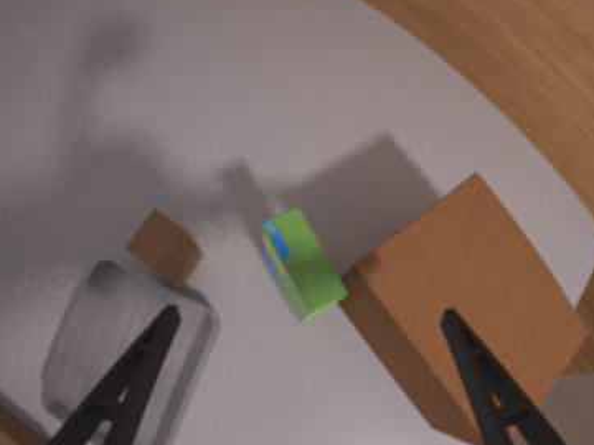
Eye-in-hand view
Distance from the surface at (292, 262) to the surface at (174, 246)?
7 cm
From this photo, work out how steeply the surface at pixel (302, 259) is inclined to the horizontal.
0 degrees
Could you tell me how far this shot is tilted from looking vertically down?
21 degrees
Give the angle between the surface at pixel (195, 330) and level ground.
0 degrees
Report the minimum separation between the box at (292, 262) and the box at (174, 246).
5 cm
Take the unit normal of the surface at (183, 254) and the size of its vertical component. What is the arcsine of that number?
0 degrees
